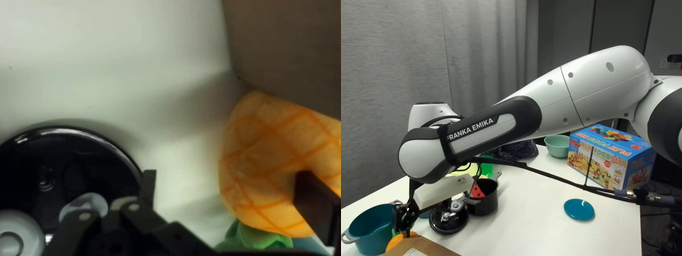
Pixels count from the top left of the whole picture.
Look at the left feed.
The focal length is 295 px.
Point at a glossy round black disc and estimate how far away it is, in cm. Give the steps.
Location: (27, 173)
Edges: (48, 235), (62, 127)
Apparent span = sqrt((62 - 48)^2 + (235 - 127)^2) = 109 px
Actual span ≈ 7.1 cm
Distance = focal length * actual span / apparent span = 295 * 7.1 / 109 = 19.2 cm
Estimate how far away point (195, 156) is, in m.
0.22
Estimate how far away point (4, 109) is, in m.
0.18
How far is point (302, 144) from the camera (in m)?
0.15
